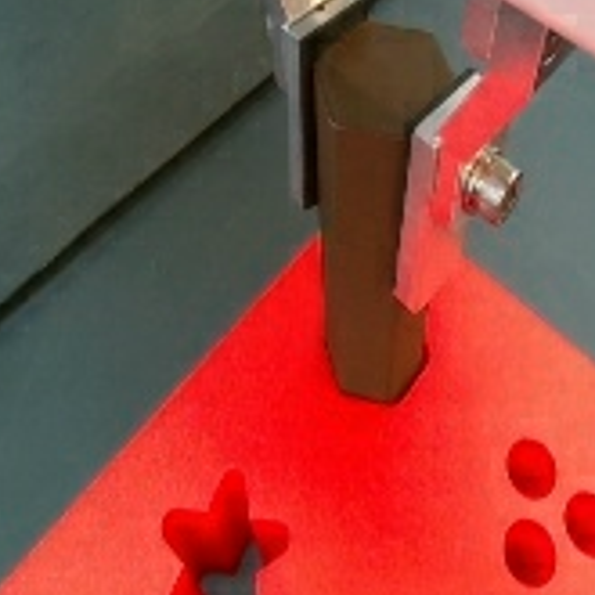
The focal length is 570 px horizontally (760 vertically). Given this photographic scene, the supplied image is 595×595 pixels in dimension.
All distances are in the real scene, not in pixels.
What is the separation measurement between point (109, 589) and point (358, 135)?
113 mm

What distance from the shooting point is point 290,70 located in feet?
0.430

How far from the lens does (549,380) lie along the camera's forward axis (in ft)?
0.566

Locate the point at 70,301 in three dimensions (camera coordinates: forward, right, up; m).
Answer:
(0.274, -0.107, -0.002)

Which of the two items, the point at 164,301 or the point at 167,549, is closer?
the point at 167,549

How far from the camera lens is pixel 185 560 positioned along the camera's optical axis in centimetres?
17.0

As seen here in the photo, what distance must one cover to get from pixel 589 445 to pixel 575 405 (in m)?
0.010

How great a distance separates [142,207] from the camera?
0.976ft

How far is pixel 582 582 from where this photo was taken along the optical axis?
0.474ft

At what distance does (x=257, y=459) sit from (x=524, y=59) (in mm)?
111

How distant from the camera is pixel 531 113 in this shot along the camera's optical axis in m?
0.309

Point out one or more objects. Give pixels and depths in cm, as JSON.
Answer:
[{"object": "star", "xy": [218, 542], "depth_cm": 17.2}]

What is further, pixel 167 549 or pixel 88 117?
pixel 88 117

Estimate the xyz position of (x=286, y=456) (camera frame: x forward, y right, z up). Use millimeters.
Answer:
(168, -3, -36)

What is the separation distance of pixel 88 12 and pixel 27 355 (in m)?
0.125

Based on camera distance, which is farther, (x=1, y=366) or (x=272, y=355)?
(x=1, y=366)

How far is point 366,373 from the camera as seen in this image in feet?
0.542

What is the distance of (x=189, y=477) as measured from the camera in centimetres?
16.8
